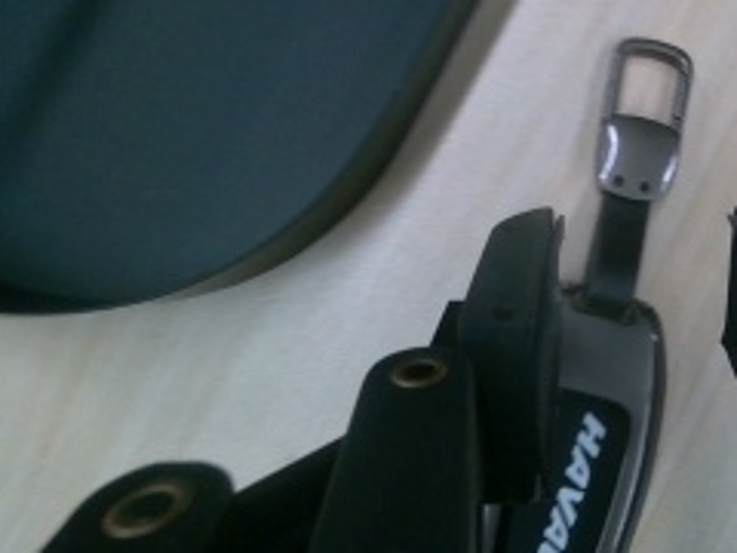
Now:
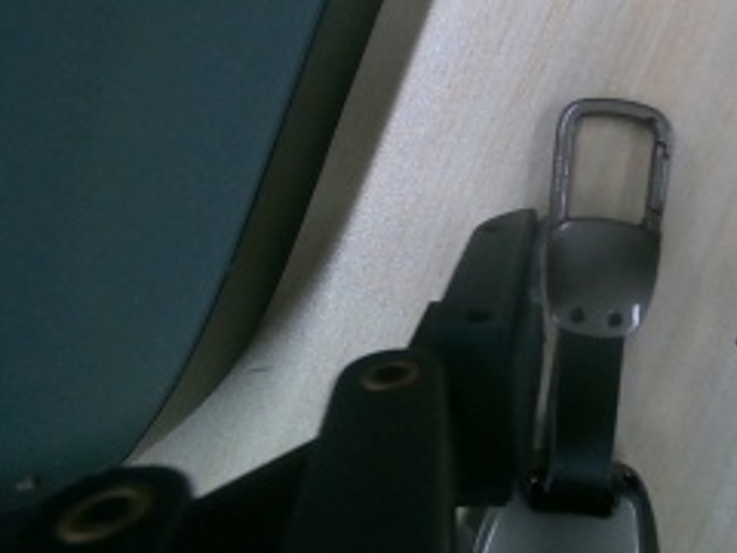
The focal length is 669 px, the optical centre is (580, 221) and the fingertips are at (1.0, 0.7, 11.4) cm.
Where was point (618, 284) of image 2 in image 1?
[649, 162]
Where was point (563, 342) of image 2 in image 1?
[604, 203]
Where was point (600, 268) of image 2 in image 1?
[636, 152]
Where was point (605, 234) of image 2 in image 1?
[642, 130]
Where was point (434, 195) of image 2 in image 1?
[520, 98]
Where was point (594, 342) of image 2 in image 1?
[628, 203]
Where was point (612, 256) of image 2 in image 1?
[646, 145]
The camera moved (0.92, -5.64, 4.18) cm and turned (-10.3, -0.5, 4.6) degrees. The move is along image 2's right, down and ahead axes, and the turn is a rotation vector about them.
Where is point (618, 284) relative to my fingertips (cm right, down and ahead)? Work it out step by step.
In image 1: (649, 162)
Lens distortion: small
With the camera's turn undone = (649, 162) rotated by (10.3, 0.5, -4.6) degrees = (647, 32)
Disparity in y = 32 - 284 = -252 px
Pixels from centre = 32 - 221 = -189 px
Depth = (focal length · move down - pixels from centre · move ahead) / disparity = (669 · (-5.64) - (-189) · 4.18) / (-252) = (-3773.16 - (-790.02)) / (-252) = -2983.14 / (-252) = 11.8 cm
Right of the camera = (x - centre x) · depth / focal length = (618 - 580) · 11.8 / 669 = 0.7 cm
Down from the camera = (y - centre y) · depth / focal length = (284 - 221) · 11.8 / 669 = 1.1 cm
Offset = (right, down, depth) - fingertips = (0.7, 1.1, 11.8) - (1.0, 0.7, 11.4) = (-0.3, 0.4, 0.4) cm
If I closed now, would that point be between the fingertips? yes
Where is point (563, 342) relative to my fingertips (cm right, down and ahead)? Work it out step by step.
In image 1: (604, 203)
Lens distortion: small
With the camera's turn undone = (604, 203) rotated by (10.3, 0.5, -4.6) degrees = (604, 79)
Disparity in y = 79 - 342 = -263 px
Pixels from centre = 79 - 221 = -142 px
Depth = (focal length · move down - pixels from centre · move ahead) / disparity = (669 · (-5.64) - (-142) · 4.18) / (-263) = (-3773.16 - (-593.56)) / (-263) = -3179.6 / (-263) = 12.1 cm
Right of the camera = (x - centre x) · depth / focal length = (563 - 580) · 12.1 / 669 = -0.3 cm
Down from the camera = (y - centre y) · depth / focal length = (342 - 221) · 12.1 / 669 = 2.2 cm
Offset = (right, down, depth) - fingertips = (-0.3, 2.2, 12.1) - (1.0, 0.7, 11.4) = (-1.3, 1.5, 0.7) cm
If I closed now, would that point be between the fingertips? maybe
